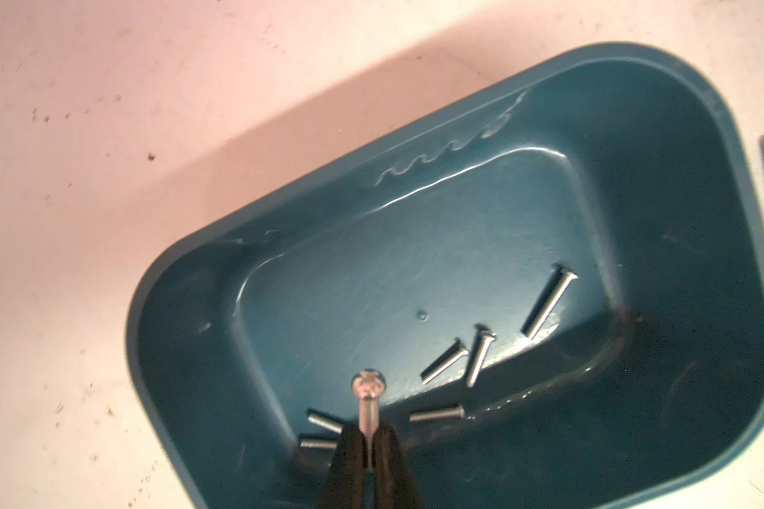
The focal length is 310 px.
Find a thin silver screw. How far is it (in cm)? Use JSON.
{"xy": [483, 339], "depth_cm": 18.5}
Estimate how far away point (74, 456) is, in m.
0.210
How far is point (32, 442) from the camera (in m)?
0.209
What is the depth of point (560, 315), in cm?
18.0
